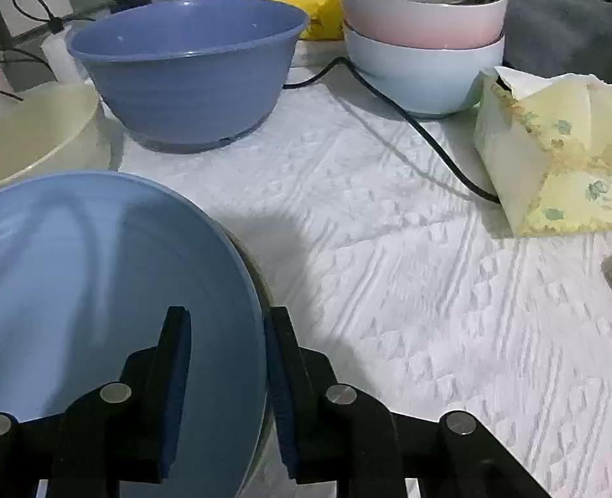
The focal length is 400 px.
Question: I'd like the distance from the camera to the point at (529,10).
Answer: ~264 mm

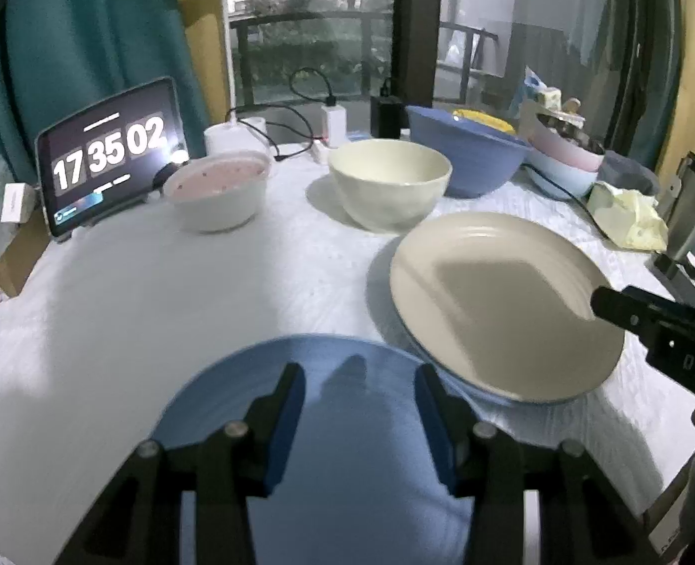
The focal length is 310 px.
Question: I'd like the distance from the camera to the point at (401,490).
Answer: ~134 mm

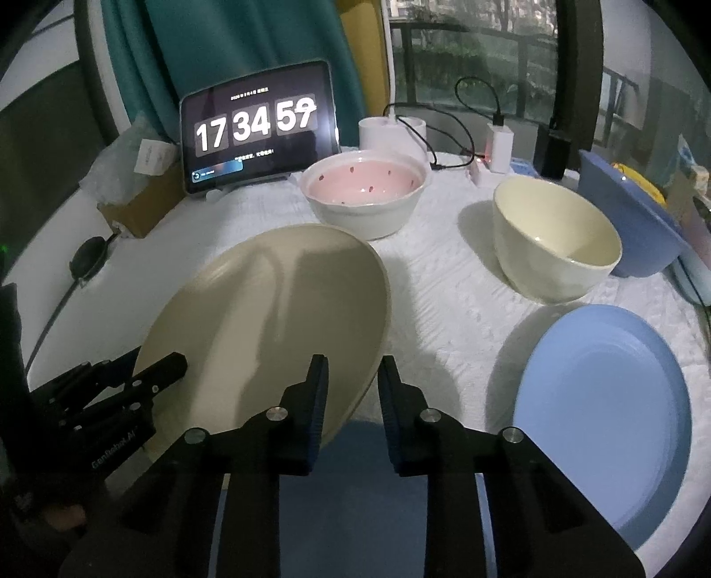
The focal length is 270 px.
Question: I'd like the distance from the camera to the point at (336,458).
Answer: ~132 mm

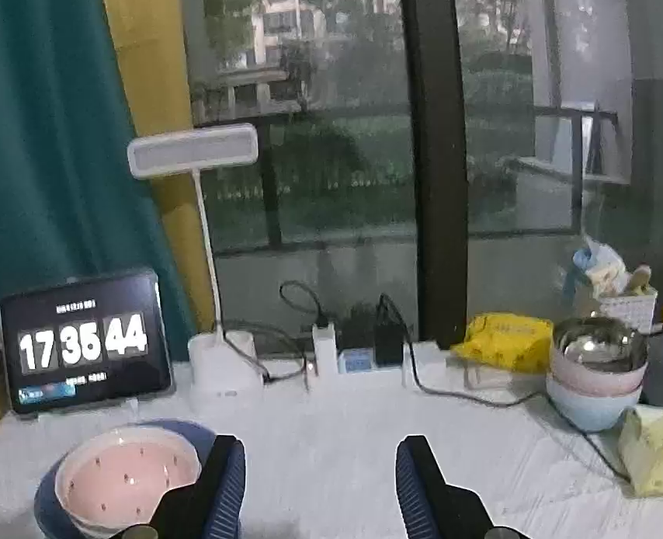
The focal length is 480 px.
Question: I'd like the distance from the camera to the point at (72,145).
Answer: ~575 mm

